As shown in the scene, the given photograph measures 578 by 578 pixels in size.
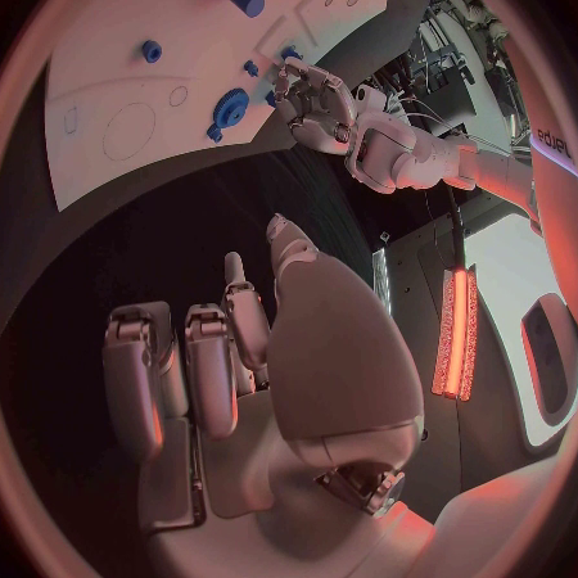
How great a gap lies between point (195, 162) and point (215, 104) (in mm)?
144

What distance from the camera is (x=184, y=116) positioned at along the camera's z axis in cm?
16.2

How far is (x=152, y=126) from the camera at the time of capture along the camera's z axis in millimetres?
132

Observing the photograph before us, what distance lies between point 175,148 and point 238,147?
8.81 inches

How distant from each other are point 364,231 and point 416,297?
4.326ft

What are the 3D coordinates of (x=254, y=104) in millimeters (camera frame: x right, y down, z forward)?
(-63, -284, 257)

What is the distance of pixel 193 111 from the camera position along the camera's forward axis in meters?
0.166

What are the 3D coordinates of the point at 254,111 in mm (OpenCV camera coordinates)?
(-67, -290, 278)

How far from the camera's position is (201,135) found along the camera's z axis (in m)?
0.225

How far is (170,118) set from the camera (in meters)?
0.146

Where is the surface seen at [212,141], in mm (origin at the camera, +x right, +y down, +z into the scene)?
(-145, -226, 267)

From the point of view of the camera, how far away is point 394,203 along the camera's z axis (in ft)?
7.483

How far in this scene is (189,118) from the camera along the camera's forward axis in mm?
173

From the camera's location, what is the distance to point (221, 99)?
184 mm

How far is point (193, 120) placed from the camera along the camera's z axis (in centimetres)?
18.1
